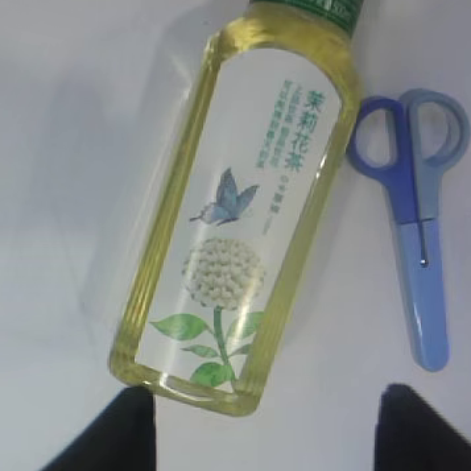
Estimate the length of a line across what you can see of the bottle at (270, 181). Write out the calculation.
True span ≈ 5.8 cm
Edges: (171, 148), (326, 201)
Span in the image = √((326 − 171)² + (201 − 148)²) = 164 px
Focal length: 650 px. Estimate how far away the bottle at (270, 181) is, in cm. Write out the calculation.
Distance = focal length × true span ÷ span in the image = 650 × 5.8 ÷ 164 = 23.0 cm
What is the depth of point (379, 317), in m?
0.29
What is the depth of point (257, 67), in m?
0.22
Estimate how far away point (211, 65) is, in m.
0.23
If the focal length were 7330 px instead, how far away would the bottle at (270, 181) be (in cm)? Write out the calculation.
Distance = focal length × true span ÷ span in the image = 7330 × 5.8 ÷ 164 = 259.2 cm
